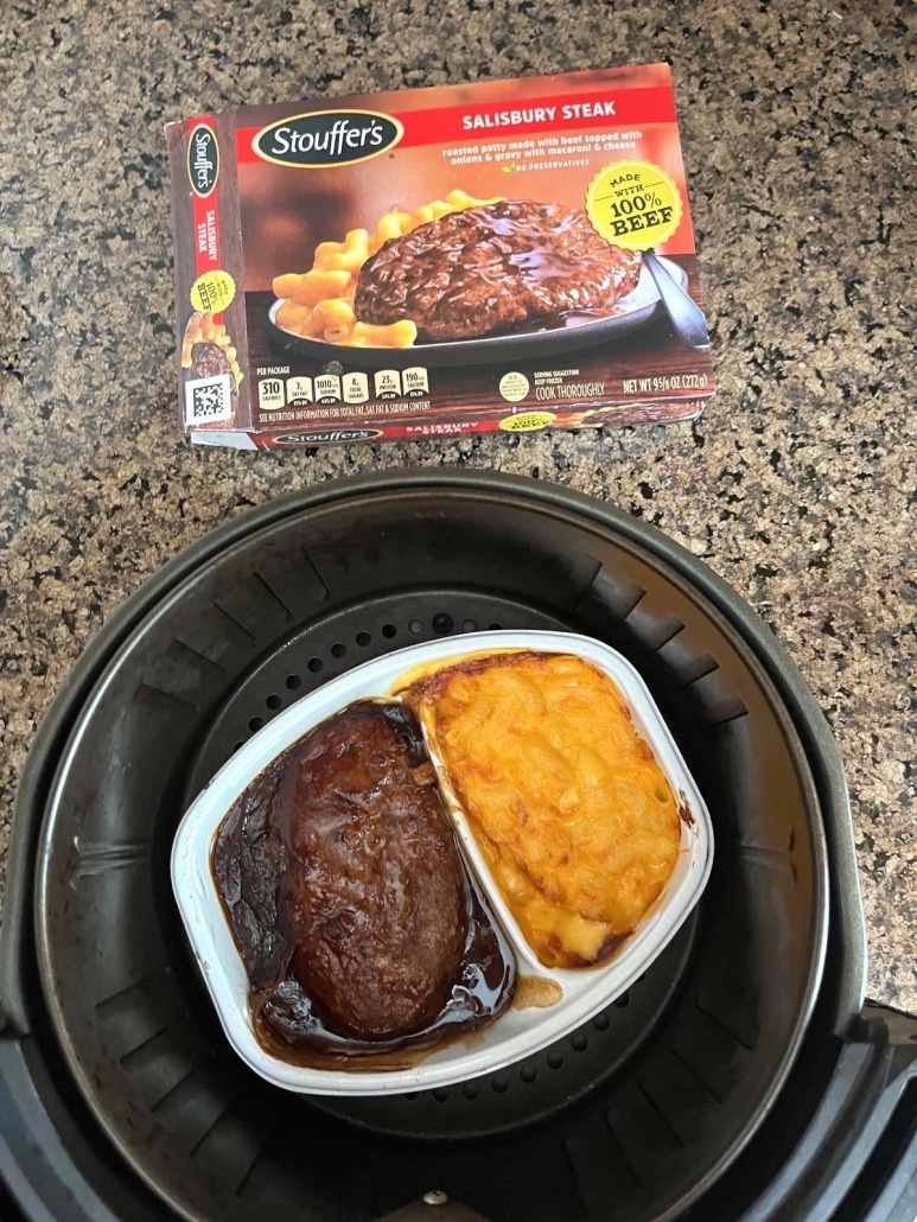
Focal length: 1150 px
Does the gap between the lens and the surface at (567, 753) exceed 70 centimetres? (yes/no)
no

What depth does the camera see the salisbury steak patty seen at (349, 878) at, in centimeters? No need to be exact.
38 centimetres

what is distance of the white plastic food tray seen at (513, 1020) to the camera
Answer in centimeters. No need to be exact.
38 centimetres

